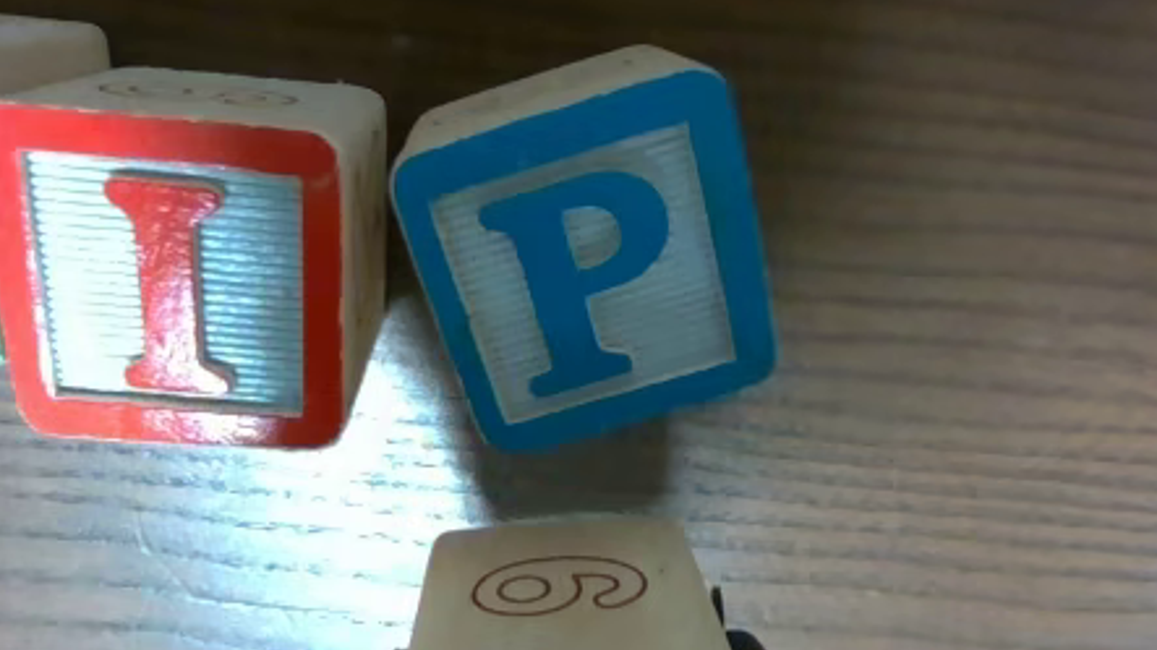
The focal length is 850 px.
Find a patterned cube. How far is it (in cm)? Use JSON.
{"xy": [573, 178], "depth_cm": 7.1}
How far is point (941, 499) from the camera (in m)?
0.125
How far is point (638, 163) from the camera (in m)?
0.071
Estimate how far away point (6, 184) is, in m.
0.069
